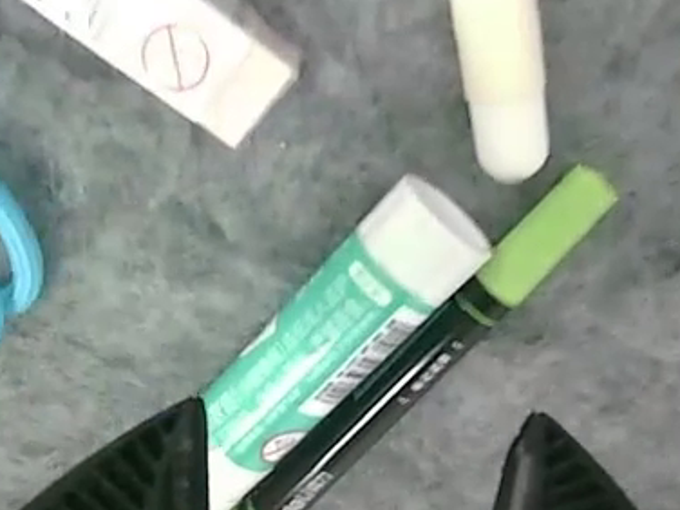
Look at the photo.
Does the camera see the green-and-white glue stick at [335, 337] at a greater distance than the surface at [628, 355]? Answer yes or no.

no

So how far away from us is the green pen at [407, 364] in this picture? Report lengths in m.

0.150 m from the camera.

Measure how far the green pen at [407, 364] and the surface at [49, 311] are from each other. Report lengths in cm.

Around 7.0 cm, point to point.

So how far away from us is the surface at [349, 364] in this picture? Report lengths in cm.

Roughly 14.0 cm from the viewpoint.

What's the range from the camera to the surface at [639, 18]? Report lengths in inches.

Somewhere near 5.3 in.

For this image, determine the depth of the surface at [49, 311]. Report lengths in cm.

The depth is 15.5 cm.

